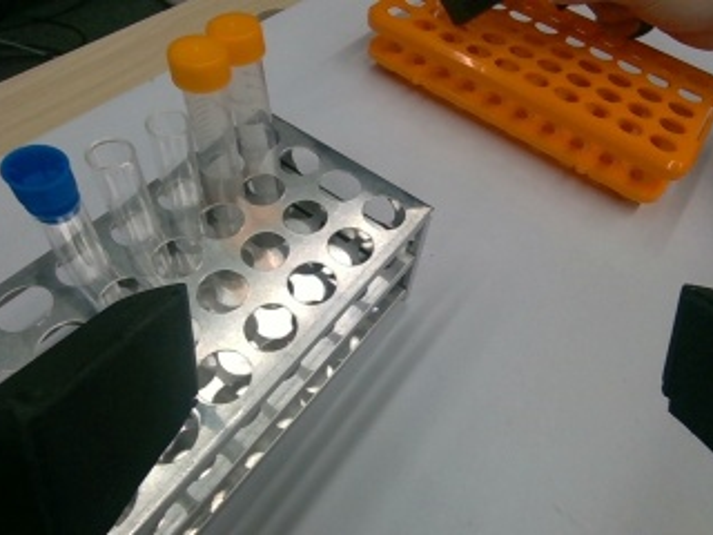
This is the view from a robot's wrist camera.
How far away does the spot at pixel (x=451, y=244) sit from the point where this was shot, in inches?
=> Roughly 11.6 in.
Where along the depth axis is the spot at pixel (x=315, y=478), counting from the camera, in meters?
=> The camera is 0.216 m from the spot at pixel (x=315, y=478).
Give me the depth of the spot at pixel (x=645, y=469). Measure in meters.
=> Roughly 0.226 m from the viewpoint.
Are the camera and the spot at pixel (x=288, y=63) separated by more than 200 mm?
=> yes
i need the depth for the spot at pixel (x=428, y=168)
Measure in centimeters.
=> It's about 32.8 cm away.
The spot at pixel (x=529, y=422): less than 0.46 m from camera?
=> yes
